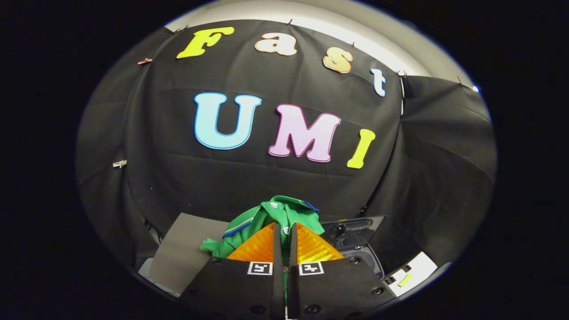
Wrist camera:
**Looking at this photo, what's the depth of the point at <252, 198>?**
Approximately 816 millimeters

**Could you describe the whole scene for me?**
This is a round, fisheye view of a black cloth backdrop with colourful letters spelling "Fast UMI". At the bottom, a dark gripper with orange parts and small black-and-white markers is in front of a bunched green cloth. A flat grey panel is to the left, and a dark object and a white card are to the right.

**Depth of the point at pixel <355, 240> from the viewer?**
Approximately 508 millimeters

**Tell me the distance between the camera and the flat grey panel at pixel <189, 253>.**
Approximately 196 millimeters

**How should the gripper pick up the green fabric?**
Pinch a raised fold and lift gently.

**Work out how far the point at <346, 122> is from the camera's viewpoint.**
Approximately 786 millimeters

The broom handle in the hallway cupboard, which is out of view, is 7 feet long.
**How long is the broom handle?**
7 feet

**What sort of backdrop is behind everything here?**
A black cloth is hung up as a backdrop, with colourful letters fixed to it.

